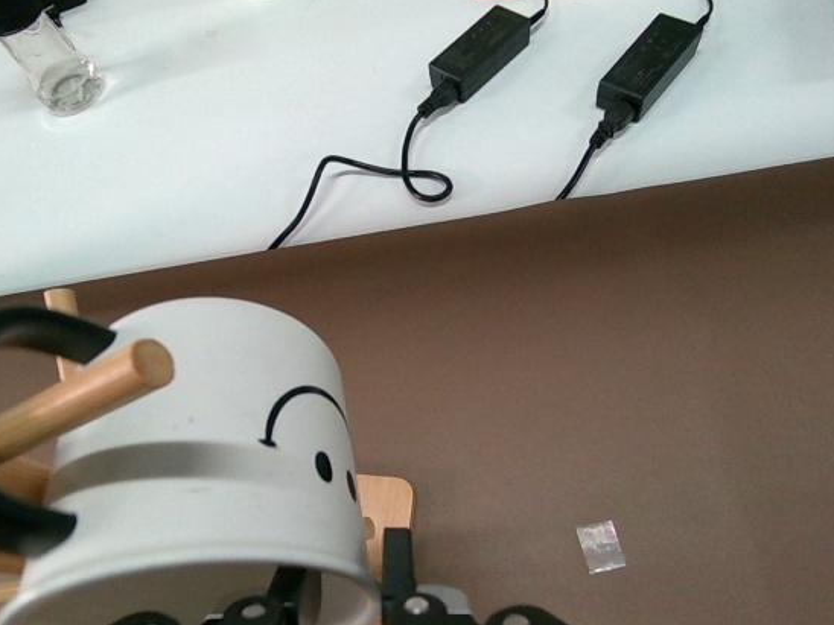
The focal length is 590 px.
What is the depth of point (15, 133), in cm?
70.5
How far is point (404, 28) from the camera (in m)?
0.664
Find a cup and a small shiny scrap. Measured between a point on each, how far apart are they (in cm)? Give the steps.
Cup: pixel (200, 443), depth ≈ 13.5 cm
Small shiny scrap: pixel (597, 545), depth ≈ 38.3 cm
Gap across the image ≈ 21.1 cm
Depth gap = 38.3 - 13.5 = 24.8 cm
Distance = sqrt(gap across the image^2 + depth gap^2) = sqrt(21.1^2 + 24.8^2) = 32.6 cm
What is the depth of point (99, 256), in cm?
58.9
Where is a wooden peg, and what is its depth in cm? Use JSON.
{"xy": [70, 402], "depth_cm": 11.1}
